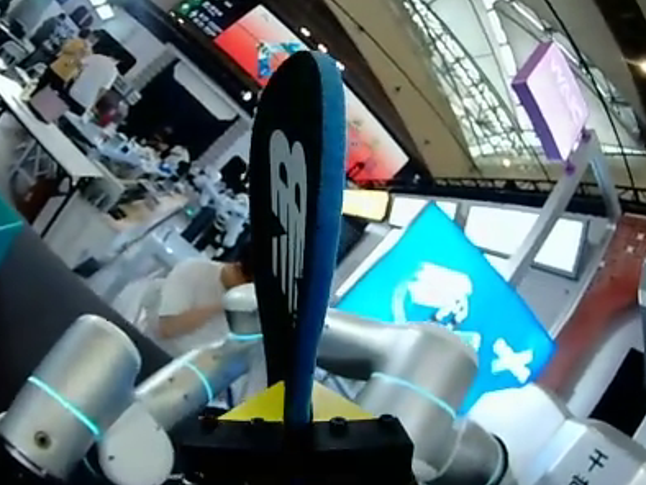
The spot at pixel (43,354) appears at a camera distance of 0.49 m.
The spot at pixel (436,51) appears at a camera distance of 5.31 m.
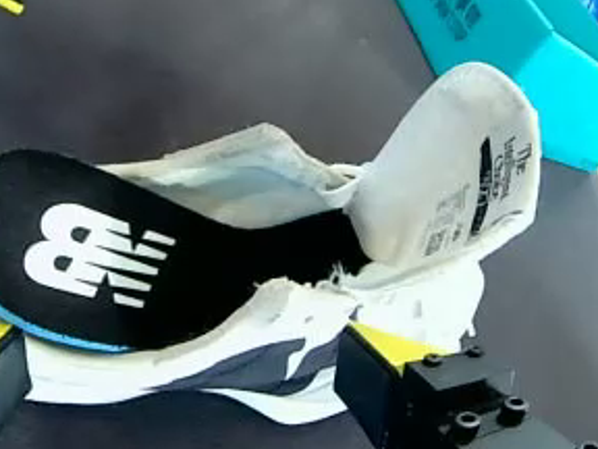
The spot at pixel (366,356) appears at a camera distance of 0.10 m.
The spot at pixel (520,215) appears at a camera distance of 0.10 m.
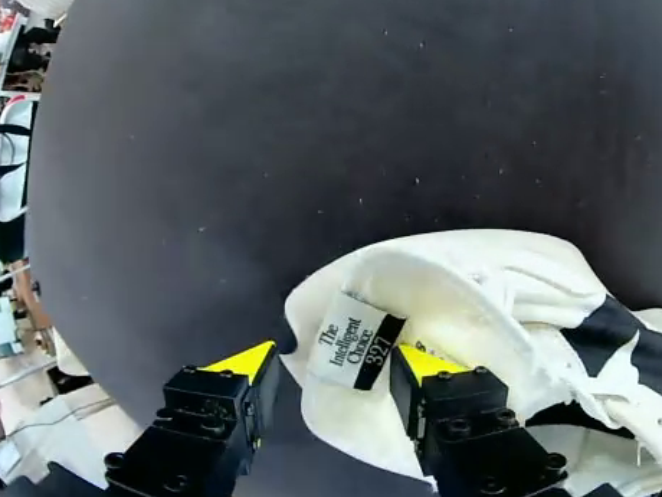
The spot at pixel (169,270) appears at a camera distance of 0.21 m.
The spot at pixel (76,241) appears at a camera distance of 0.27 m.
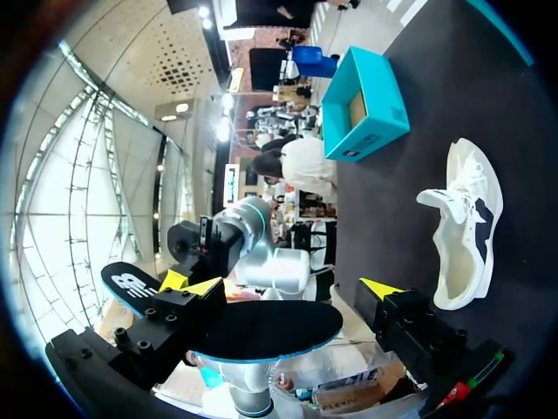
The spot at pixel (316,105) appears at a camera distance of 3.85 m.
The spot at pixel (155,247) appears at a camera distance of 4.60 m.
